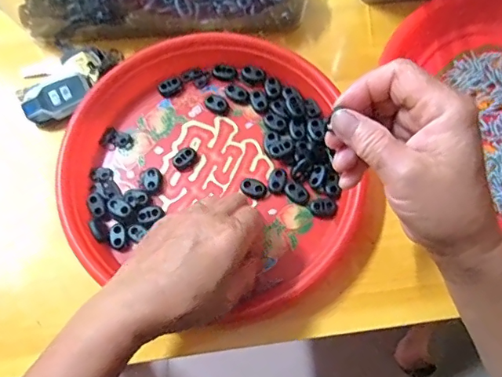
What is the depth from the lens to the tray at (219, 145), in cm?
39.6
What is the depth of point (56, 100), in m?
0.40
